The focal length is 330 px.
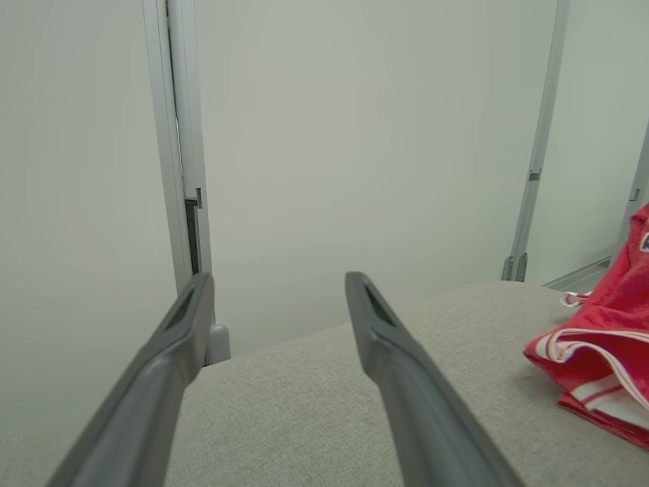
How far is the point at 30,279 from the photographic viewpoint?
436 mm

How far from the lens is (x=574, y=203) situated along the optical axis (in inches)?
50.44

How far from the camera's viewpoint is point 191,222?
571mm

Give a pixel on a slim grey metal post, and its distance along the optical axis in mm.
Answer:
(179, 134), 519 mm

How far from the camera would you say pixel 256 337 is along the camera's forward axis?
0.69 meters

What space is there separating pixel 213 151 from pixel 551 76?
100.8 centimetres

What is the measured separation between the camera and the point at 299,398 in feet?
0.88

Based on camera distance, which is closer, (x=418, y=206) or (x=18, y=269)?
(x=18, y=269)

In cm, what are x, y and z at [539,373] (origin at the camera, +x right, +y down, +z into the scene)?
(19.7, 11.9, 31.7)

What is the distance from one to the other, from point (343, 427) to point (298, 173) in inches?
19.36

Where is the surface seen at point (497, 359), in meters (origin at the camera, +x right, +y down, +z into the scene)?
(0.168, 0.114, 0.336)

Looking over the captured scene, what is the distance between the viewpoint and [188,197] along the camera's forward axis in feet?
1.80

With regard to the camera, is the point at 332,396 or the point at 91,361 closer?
the point at 332,396

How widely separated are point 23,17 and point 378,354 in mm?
582

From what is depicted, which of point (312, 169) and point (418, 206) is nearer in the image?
point (312, 169)

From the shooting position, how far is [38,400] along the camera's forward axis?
1.552ft

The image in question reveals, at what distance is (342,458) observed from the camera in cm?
21.3

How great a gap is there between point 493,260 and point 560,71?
1.900 feet
